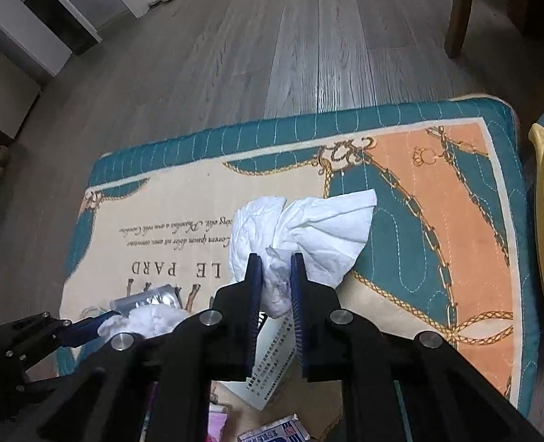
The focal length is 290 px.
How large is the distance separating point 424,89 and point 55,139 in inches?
60.37

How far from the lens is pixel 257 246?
153mm

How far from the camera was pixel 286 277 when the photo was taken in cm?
14.5

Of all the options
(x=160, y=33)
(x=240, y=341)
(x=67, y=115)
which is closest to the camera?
(x=240, y=341)

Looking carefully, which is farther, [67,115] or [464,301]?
[67,115]

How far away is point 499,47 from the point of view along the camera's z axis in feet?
1.38

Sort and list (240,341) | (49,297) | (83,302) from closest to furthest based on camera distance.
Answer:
(240,341) < (83,302) < (49,297)

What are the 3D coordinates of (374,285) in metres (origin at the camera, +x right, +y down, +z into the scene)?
(0.072, 0.047, 0.190)

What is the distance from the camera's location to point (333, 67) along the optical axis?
22.56 inches

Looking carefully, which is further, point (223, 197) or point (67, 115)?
point (67, 115)

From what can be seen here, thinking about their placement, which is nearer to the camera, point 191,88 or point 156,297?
point 156,297

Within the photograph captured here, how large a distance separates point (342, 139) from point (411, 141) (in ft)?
0.20

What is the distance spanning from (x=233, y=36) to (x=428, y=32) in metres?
0.59

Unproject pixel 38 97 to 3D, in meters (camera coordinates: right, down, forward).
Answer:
(-2.110, -1.038, 1.739)

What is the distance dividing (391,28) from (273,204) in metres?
0.68

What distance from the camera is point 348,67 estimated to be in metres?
0.56

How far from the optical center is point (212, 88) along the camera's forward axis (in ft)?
2.29

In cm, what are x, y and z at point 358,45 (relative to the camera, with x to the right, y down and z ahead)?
(20.8, -41.8, 57.0)

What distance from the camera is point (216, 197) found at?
0.26m

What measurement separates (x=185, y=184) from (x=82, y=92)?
140.2cm

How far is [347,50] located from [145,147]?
526 mm

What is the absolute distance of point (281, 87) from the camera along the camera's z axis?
0.61 m

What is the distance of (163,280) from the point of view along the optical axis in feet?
0.85
